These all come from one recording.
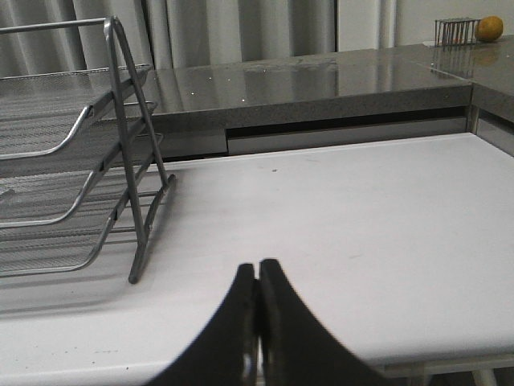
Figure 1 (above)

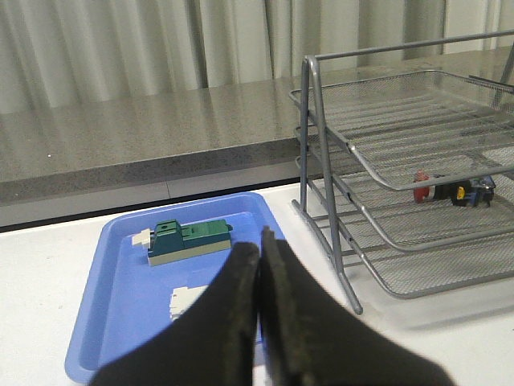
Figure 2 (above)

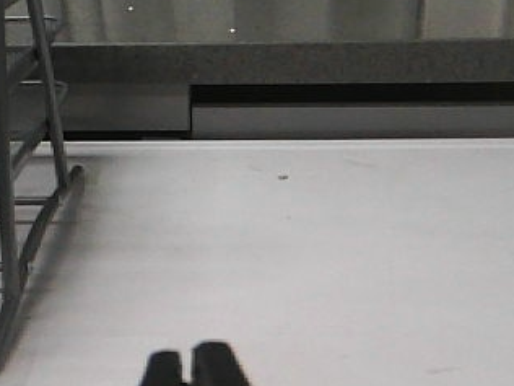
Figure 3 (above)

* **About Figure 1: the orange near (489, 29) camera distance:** 111.1 cm
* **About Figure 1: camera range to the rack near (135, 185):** 46.3 cm
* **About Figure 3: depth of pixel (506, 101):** 74.7 cm
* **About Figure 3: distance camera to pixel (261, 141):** 75.4 cm
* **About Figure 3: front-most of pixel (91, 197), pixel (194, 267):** Pixel (194, 267)
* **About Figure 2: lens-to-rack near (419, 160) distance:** 48.5 cm
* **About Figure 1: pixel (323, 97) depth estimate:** 71.7 cm
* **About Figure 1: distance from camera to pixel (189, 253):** 47.5 cm
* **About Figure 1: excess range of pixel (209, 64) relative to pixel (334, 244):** 85.9 cm
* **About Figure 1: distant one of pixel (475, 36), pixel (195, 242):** Pixel (475, 36)
